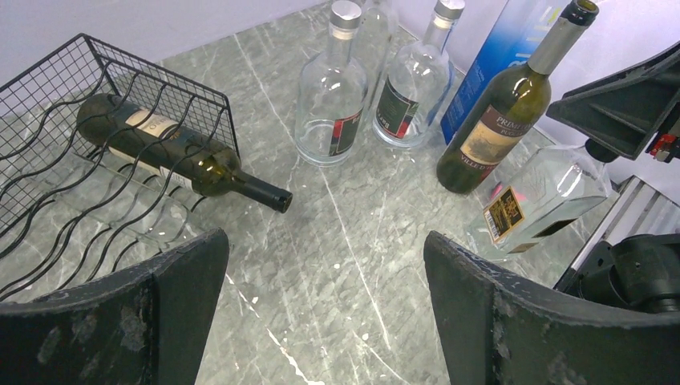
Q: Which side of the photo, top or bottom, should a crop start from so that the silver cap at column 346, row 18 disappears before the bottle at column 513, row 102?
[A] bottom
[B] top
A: B
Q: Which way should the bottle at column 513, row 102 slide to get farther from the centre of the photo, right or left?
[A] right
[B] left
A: A
